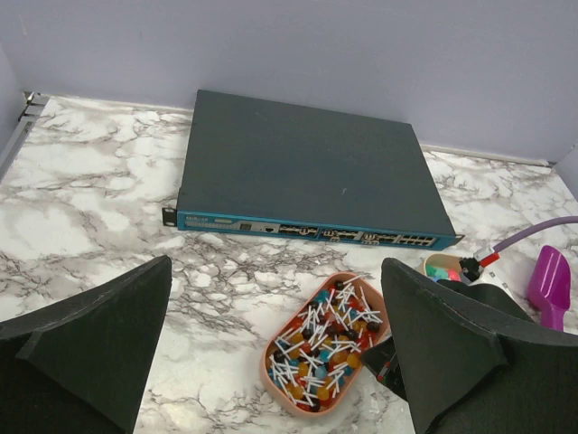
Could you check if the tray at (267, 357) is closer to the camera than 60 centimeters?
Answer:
yes
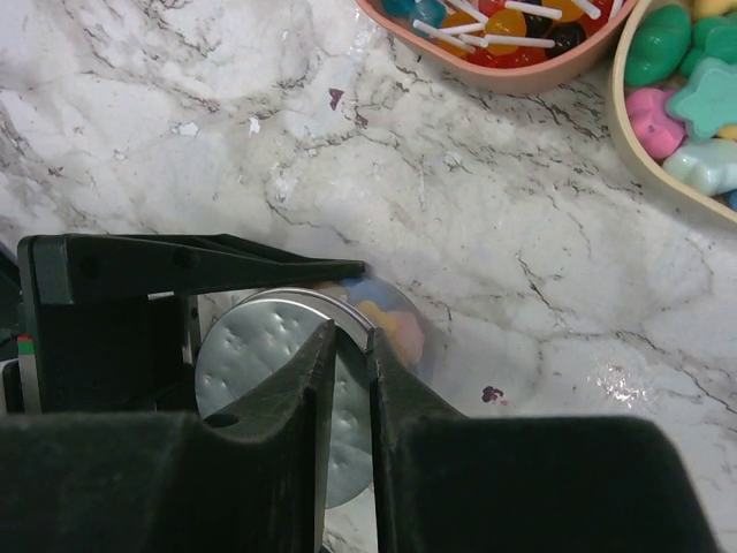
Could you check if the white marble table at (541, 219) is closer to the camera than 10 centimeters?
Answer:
no
